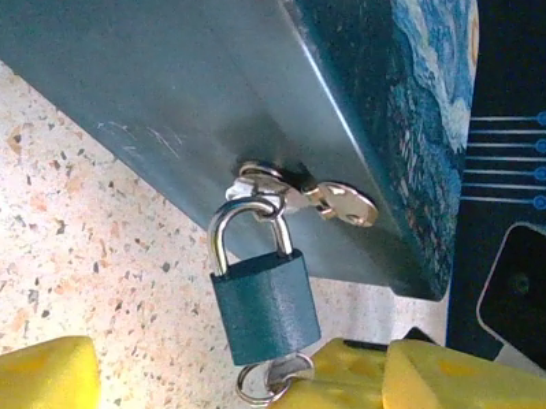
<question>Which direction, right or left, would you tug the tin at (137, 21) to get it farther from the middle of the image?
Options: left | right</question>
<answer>left</answer>
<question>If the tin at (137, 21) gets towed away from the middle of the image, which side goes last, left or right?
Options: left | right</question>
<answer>right</answer>
